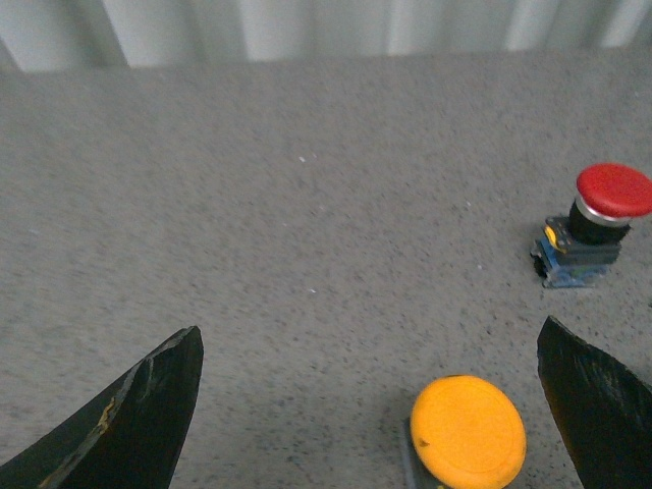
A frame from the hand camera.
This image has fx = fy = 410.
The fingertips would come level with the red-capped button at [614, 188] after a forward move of 11.5 centimeters.
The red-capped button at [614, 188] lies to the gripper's right.
